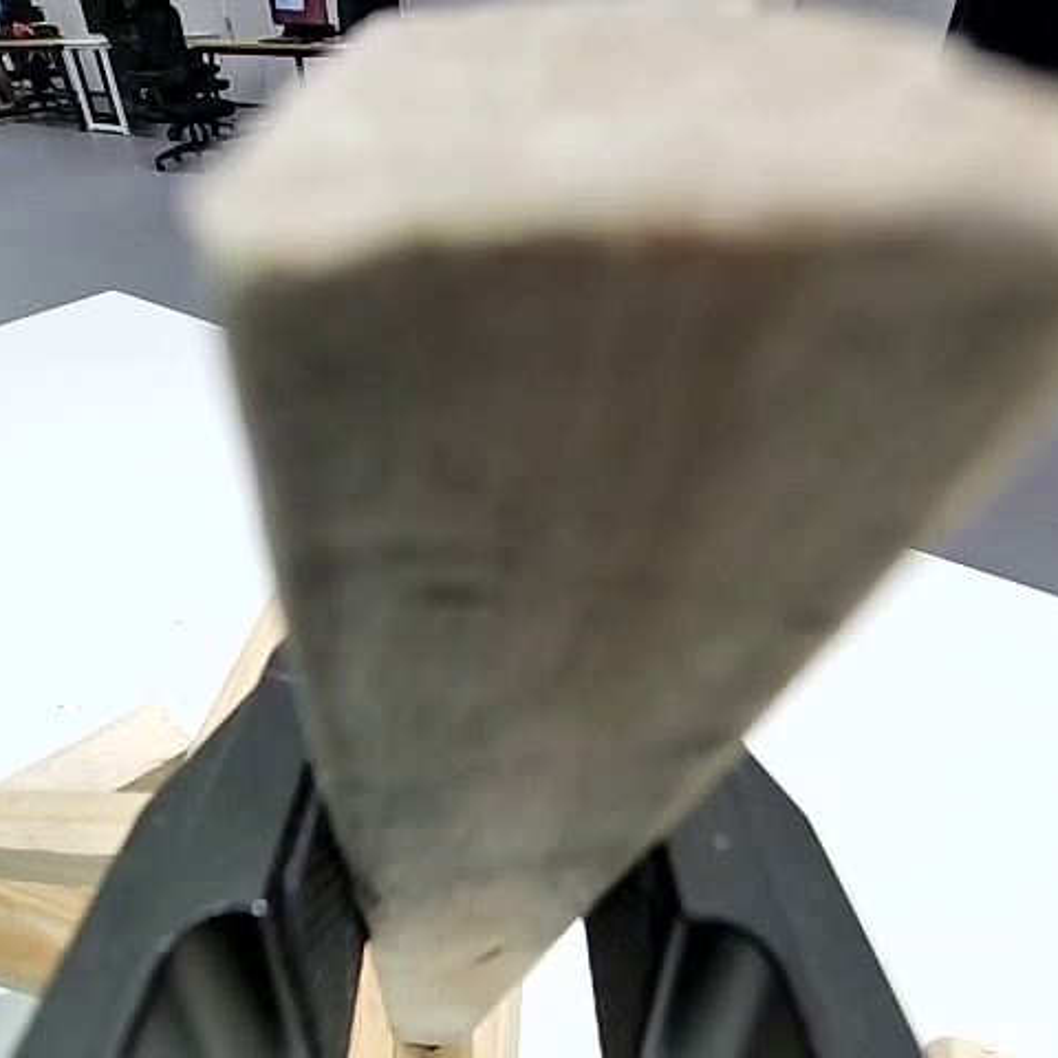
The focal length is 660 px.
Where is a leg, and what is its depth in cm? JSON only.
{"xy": [600, 505], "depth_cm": 3.8}
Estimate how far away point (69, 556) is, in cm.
39.6
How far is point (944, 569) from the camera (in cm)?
37.6
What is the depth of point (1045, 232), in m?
0.03
